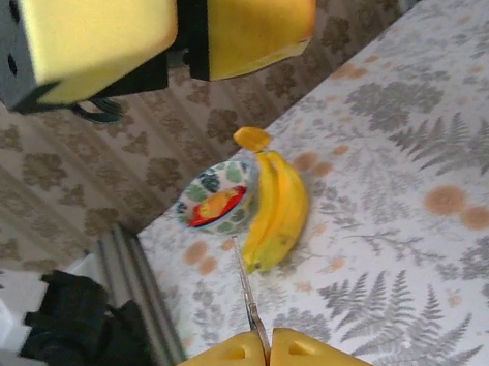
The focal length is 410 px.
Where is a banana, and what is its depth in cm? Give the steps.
Location: (273, 209)
Endpoints: (269, 135), (277, 264)
Apparent size = sqrt((277 - 269)**2 + (264 - 135)**2) = 129 px
True size ~ 16.0 cm
Depth = focal length * true size / apparent size = 410 * 16.0 / 129 = 50.9 cm
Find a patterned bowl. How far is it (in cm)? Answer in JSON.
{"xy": [221, 199], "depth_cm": 54.4}
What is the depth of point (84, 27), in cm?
9.9
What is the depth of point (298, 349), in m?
0.081
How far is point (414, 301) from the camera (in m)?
0.365
